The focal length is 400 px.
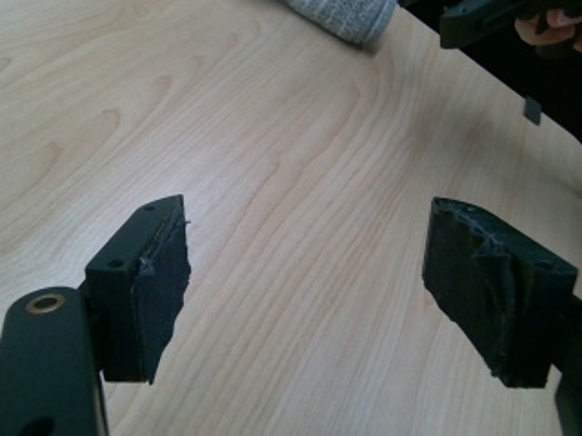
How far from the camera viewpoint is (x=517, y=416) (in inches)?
9.35

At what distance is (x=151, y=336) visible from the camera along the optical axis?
0.08 metres

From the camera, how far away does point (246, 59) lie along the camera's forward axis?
0.30 m

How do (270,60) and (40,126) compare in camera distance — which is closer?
(40,126)

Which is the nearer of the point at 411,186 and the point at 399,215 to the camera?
the point at 399,215

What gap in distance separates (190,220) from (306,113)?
5.34 inches

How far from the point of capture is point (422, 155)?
0.33 meters

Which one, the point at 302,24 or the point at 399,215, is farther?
the point at 302,24

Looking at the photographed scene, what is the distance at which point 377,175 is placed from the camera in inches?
11.66

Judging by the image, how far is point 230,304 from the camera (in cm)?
19.8

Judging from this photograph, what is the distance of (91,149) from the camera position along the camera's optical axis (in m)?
0.21

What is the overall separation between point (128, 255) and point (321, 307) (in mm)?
158

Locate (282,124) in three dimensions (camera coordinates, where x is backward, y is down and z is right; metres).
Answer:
(-0.282, -0.067, -0.006)

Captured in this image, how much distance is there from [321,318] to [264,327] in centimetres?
3.4

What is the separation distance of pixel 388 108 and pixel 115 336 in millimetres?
322

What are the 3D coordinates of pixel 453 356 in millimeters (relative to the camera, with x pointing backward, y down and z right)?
(-240, 83, 96)

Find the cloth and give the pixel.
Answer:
(342, 17)

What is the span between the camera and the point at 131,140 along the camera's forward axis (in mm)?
222
